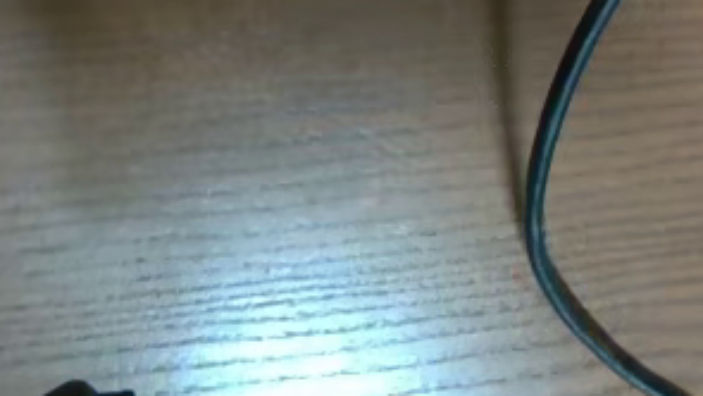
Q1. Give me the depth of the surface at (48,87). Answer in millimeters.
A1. Roughly 161mm from the viewpoint.

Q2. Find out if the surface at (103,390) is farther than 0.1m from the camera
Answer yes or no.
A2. yes

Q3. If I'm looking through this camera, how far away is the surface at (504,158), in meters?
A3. Looks like 0.178m.

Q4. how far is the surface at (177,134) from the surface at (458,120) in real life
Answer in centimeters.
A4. Roughly 6.1cm.

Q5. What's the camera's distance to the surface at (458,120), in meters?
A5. 0.174m.

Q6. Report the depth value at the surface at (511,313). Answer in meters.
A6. About 0.187m from the camera.

